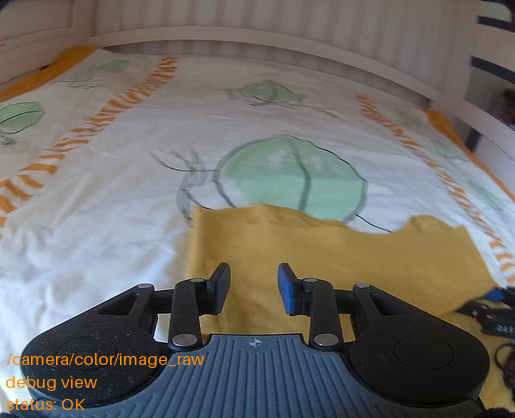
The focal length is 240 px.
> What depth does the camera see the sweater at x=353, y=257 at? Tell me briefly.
Looks like 9 in.
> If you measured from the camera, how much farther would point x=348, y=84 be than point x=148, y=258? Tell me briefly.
Approximately 29 in.
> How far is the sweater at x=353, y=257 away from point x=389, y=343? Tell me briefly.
Looks like 8 in.
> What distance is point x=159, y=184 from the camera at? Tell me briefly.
About 11 in.
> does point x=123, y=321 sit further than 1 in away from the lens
Yes.
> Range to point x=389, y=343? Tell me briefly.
It's 2 in away.
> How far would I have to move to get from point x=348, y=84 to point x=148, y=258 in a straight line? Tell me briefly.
Best guess: 44 in.
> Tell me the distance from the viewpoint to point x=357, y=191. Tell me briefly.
That's 13 in.
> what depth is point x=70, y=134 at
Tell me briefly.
Its depth is about 15 in.
